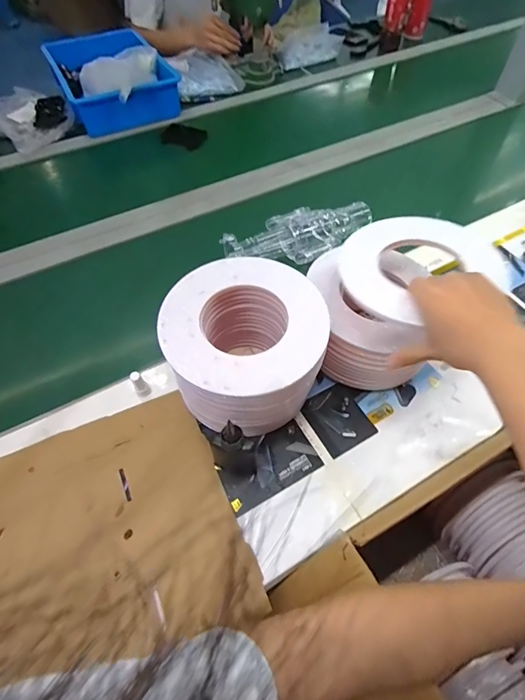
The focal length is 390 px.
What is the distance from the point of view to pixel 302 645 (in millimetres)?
370

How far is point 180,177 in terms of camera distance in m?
1.087

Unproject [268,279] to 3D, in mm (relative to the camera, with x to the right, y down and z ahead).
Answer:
(8, -88, 484)

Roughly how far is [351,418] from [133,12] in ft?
4.449

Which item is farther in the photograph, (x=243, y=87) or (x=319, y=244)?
(x=243, y=87)

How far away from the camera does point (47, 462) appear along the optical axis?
1.679 ft

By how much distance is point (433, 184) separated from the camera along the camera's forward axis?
91.5 cm

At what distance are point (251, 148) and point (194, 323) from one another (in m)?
0.956

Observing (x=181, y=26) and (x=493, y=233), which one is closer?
(x=493, y=233)

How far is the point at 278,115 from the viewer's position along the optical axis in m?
1.176

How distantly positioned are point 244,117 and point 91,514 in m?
1.047

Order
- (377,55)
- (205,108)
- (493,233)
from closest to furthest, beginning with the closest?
1. (493,233)
2. (205,108)
3. (377,55)

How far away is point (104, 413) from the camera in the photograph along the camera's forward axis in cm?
56.9

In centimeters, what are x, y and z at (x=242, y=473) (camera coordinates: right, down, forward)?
(-2.7, 16.5, 52.2)

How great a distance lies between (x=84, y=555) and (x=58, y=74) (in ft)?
3.647

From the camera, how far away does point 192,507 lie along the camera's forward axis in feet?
1.647

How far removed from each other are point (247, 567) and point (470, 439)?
34.0cm

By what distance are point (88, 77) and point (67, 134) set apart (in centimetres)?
14.0

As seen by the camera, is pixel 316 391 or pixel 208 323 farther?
pixel 316 391

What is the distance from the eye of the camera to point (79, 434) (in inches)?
21.57

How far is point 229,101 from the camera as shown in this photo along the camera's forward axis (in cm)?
101.7

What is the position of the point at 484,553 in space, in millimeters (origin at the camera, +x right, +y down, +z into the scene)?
(369, 338, 646)

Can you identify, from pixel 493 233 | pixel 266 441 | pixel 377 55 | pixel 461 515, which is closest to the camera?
pixel 266 441
